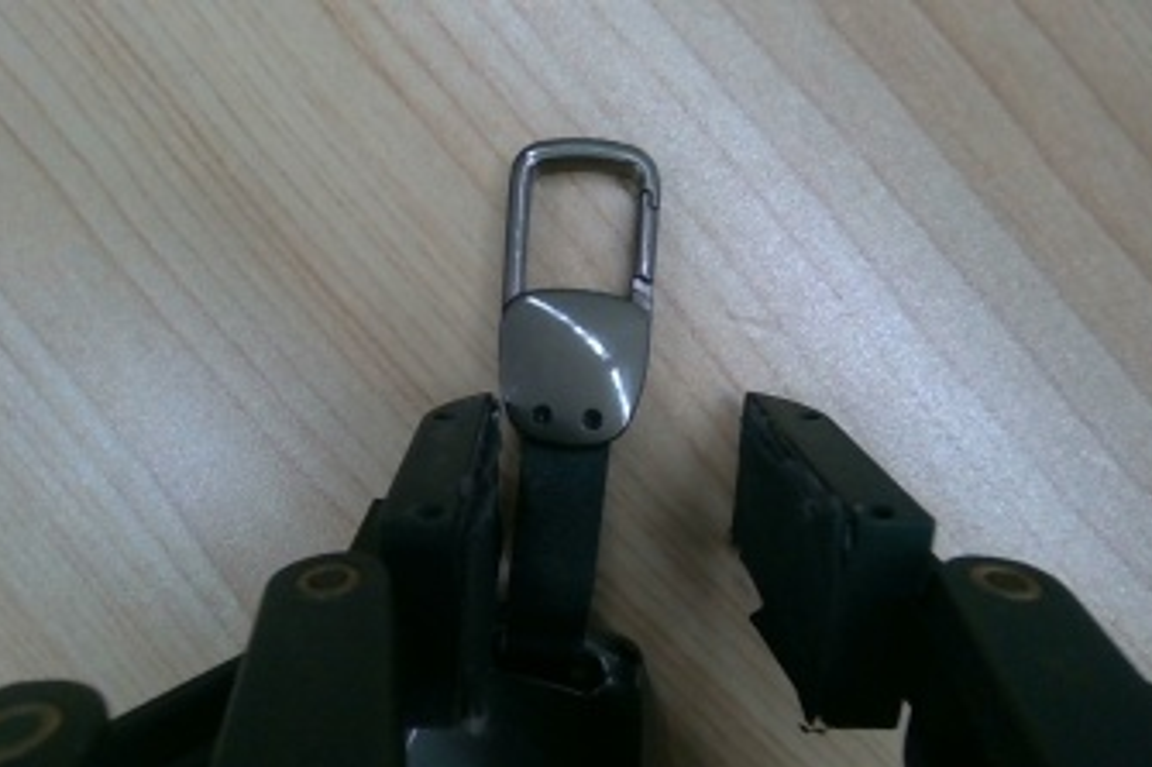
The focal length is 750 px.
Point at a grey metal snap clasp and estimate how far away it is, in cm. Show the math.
Location: (576, 331)
Edge pixels: (567, 441), (588, 139)
Size in the image = sqrt((588 - 567)**2 + (441 - 139)**2) = 303 px
True size ~ 4.2 cm
Depth = focal length * true size / size in the image = 750 * 4.2 / 303 = 10.4 cm
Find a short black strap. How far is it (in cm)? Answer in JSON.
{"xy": [565, 472], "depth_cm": 10.0}
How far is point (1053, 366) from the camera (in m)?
0.11
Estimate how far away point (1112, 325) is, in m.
0.11
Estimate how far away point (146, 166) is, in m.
0.11
